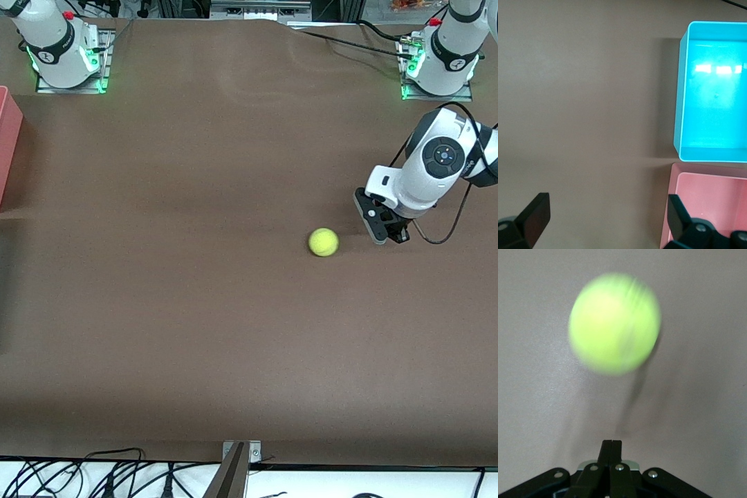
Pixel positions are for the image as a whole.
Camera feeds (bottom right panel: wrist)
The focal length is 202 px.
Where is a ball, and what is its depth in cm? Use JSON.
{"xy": [615, 322], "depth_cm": 15.6}
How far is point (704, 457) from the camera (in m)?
0.199
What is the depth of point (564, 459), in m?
0.192
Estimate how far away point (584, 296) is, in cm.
16.8
